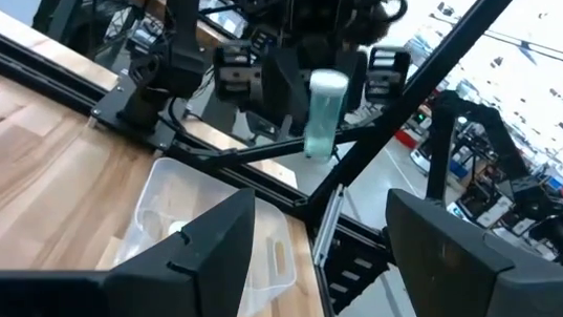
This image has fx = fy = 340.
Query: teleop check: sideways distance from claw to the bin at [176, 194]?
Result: left: 18.5 centimeters
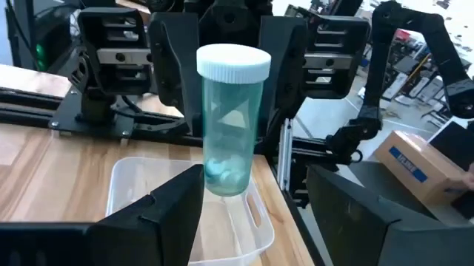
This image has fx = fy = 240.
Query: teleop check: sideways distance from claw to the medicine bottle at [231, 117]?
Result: left: 1.3 centimeters
